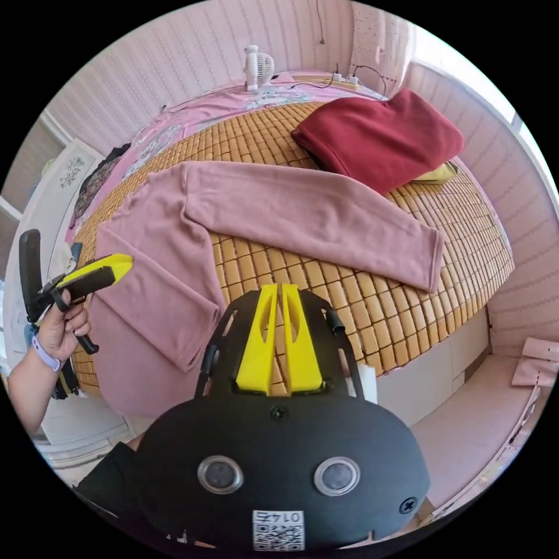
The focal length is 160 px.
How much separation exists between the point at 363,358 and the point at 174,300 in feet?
0.990

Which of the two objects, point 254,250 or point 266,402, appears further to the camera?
point 254,250

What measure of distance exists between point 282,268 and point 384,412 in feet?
0.700

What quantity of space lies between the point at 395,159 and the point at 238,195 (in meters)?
0.282

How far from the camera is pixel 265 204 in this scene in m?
0.254

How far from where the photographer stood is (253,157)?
30.5cm

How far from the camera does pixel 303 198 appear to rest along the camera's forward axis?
243 millimetres

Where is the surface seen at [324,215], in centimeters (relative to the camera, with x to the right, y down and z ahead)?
(6.7, -10.9, 23.3)

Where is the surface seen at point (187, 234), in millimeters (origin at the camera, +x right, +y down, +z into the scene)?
(-170, -94, 259)

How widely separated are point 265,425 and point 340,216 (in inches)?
10.14

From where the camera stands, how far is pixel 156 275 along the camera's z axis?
248 millimetres

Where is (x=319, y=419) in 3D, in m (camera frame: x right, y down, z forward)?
(0.012, 0.043, 0.042)

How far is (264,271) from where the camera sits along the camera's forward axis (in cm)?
24.0

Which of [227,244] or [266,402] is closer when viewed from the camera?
[266,402]

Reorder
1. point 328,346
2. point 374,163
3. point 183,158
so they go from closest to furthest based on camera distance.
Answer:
point 328,346 → point 374,163 → point 183,158

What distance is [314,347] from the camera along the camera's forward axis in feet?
0.236

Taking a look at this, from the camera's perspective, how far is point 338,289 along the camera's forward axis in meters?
0.222

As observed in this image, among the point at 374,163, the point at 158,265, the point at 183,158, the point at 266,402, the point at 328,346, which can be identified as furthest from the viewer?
the point at 183,158

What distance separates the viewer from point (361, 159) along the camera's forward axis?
19.1cm

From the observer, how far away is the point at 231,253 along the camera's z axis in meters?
0.253

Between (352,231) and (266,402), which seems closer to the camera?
(266,402)

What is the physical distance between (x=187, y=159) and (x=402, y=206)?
22.22 inches

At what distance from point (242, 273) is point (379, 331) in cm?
22.0
